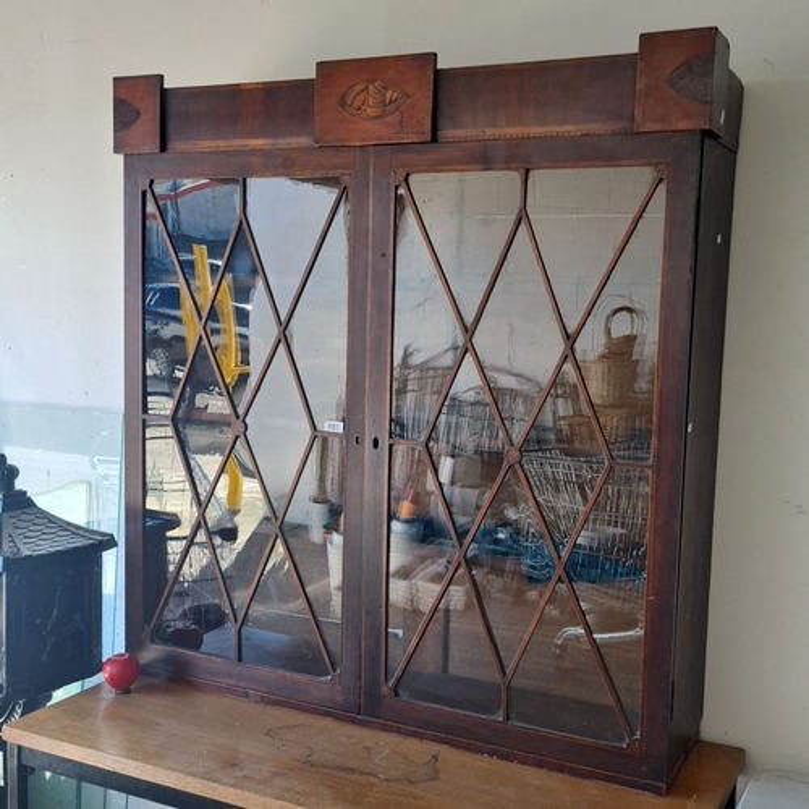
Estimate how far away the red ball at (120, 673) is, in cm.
184.0
